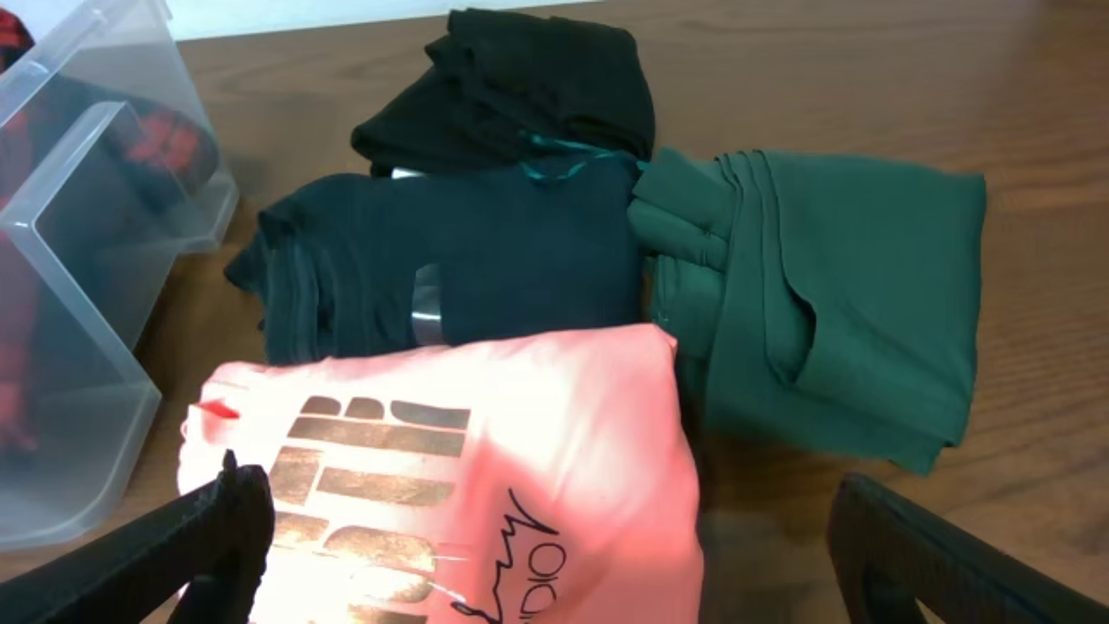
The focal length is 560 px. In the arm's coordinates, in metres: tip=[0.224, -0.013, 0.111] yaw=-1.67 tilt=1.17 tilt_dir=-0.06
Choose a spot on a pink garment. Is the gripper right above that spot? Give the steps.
Pink garment: pixel (482, 475)
Spot straight below the gripper: below the picture
Error right in the picture ~ -0.025 m
Error up in the picture ~ 0.035 m
Picture right, in the arm's axes = (cos(yaw), sin(yaw)) = (cos(-1.67), sin(-1.67)) = (-0.099, -0.995)
Picture up, in the arm's axes = (-sin(yaw), cos(yaw)) = (0.995, -0.099)
Move = error right * picture right + error up * picture up = -0.025 * (-0.099, -0.995) + 0.035 * (0.995, -0.099) = (0.037, 0.021) m
Target = tip + move = (0.224, -0.013) + (0.037, 0.021) = (0.261, 0.008) m
Distance to move = sqrt(0.037**2 + 0.021**2) = 0.043 m
Lined up (within 0.02 m)? 0.043 >= 0.02, so no
